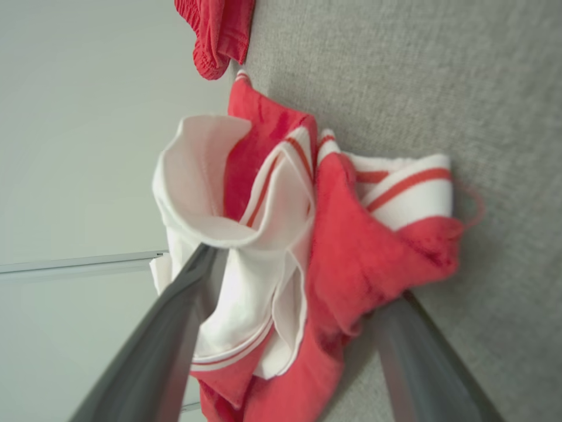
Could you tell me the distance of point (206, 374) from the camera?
14.3cm

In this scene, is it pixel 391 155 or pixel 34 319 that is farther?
pixel 34 319

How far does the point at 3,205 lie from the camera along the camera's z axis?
23.51 inches

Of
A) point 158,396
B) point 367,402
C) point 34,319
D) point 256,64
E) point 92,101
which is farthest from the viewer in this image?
point 34,319

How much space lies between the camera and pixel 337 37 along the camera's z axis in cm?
9.7

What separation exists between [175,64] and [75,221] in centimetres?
44.6

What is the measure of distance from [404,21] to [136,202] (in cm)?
76.8

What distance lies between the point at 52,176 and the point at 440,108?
2.529 ft

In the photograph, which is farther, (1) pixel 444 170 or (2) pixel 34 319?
(2) pixel 34 319

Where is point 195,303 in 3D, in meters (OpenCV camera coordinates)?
(-0.022, 0.025, 0.076)

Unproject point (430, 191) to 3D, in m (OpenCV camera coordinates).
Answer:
(0.035, -0.004, 0.068)

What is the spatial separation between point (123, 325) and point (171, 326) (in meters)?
0.979

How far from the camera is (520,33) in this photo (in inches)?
2.06

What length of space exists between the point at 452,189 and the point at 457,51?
1.20 inches

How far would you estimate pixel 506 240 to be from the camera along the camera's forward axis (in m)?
0.062

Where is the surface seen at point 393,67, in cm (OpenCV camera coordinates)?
(3.1, -3.9, 7.8)

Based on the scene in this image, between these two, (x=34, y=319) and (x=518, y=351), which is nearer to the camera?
(x=518, y=351)

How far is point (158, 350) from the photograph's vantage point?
0.206 ft

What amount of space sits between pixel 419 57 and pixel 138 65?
63.9cm

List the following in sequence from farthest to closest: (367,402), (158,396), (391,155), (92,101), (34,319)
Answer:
(34,319) > (92,101) > (367,402) > (391,155) > (158,396)

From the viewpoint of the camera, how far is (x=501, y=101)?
5.7cm

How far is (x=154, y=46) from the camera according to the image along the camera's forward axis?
556 mm

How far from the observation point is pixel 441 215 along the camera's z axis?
6.6 cm
